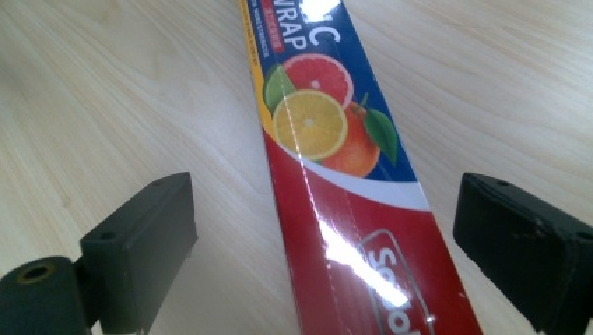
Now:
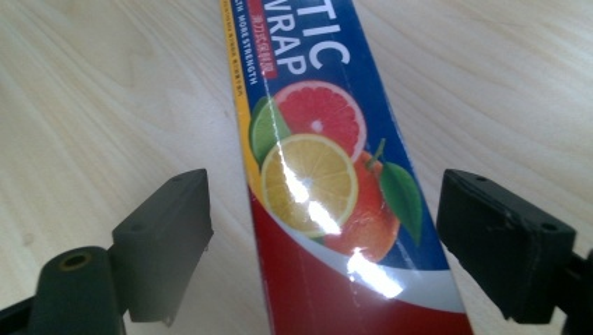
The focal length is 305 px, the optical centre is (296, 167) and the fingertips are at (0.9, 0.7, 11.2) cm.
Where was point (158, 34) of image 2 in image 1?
[180, 37]
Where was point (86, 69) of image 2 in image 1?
[117, 65]
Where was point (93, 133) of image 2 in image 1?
[123, 115]
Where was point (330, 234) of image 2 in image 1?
[327, 158]
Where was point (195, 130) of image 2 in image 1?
[210, 111]
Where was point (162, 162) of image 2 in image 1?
[183, 137]
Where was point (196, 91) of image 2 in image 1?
[213, 81]
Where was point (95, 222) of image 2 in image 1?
[125, 186]
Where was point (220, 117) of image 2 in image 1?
[233, 102]
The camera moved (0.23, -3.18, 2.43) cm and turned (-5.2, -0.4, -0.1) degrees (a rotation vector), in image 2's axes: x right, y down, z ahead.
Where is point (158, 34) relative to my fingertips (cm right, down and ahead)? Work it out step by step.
Same point in image 1: (180, 37)
Lens distortion: small
Corrected for the turn = (180, 37) rotated by (5.2, 0.4, 0.1) degrees = (178, 3)
Shift in y = 3 - 34 = -31 px
Pixels from centre = 3 - 167 = -164 px
Depth = (focal length * move down - pixels from centre * move ahead) / shift = (305 * (-3.18) - (-164) * 2.43) / (-31) = (-969.9 - (-398.52)) / (-31) = -571.38 / (-31) = 18.4 cm
Right of the camera = (x - centre x) * depth / focal length = (158 - 296) * 18.4 / 305 = -8.3 cm
Down from the camera = (y - centre y) * depth / focal length = (34 - 167) * 18.4 / 305 = -8.0 cm
From the fingertips = (right, down, depth) - fingertips = (-8.3, -8.0, 18.4) - (0.9, 0.7, 11.2) = (-9.2, -8.7, 7.2) cm
Between the fingers? no
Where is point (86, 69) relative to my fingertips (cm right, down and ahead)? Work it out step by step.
Same point in image 1: (117, 65)
Lens distortion: small
Corrected for the turn = (117, 65) rotated by (5.2, 0.4, 0.1) degrees = (114, 33)
Shift in y = 33 - 69 = -36 px
Pixels from centre = 33 - 167 = -134 px
Depth = (focal length * move down - pixels from centre * move ahead) / shift = (305 * (-3.18) - (-134) * 2.43) / (-36) = (-969.9 - (-325.62)) / (-36) = -644.28 / (-36) = 17.9 cm
Right of the camera ≈ -12.5 cm
Down from the camera ≈ -5.8 cm
From the fingertips = (right, down, depth) - fingertips = (-12.5, -5.8, 17.9) - (0.9, 0.7, 11.2) = (-13.4, -6.5, 6.7) cm
Between the fingers? no
